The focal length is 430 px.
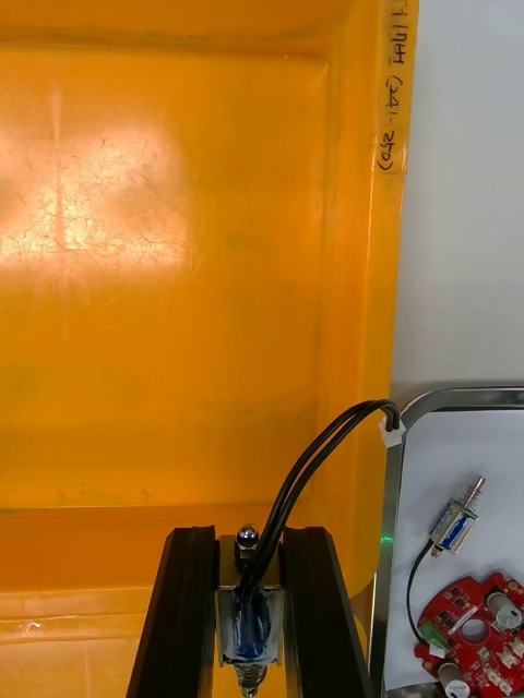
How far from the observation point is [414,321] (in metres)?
0.269

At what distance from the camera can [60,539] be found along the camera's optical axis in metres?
0.247

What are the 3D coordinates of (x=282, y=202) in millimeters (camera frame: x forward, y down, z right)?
(249, -79, 18)

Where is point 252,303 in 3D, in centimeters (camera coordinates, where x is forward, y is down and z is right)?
(25.8, -2.1, 0.1)

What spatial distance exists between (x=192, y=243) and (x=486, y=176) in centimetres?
18.2

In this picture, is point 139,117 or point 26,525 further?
point 26,525

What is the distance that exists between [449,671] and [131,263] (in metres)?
0.350

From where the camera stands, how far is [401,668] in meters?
0.309

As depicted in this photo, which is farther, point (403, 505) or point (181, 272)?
point (403, 505)

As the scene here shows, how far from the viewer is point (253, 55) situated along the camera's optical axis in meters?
0.234

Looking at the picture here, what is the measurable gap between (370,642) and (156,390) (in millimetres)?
217

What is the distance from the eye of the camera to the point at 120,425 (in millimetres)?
265

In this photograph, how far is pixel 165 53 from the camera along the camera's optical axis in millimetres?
232

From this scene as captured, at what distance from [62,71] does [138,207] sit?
3.19 inches

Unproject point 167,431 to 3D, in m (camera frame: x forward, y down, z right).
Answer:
(0.268, 0.058, -0.052)

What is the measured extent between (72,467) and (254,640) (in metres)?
0.208

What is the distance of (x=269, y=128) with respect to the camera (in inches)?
9.52

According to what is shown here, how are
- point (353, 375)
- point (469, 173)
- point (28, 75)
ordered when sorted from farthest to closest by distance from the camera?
point (469, 173)
point (28, 75)
point (353, 375)

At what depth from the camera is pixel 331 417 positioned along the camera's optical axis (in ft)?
0.826

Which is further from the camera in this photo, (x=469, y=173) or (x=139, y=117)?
(x=469, y=173)

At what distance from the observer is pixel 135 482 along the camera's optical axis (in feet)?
0.891

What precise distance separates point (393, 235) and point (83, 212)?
16.9cm

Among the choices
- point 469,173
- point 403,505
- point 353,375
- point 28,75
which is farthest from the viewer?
point 403,505
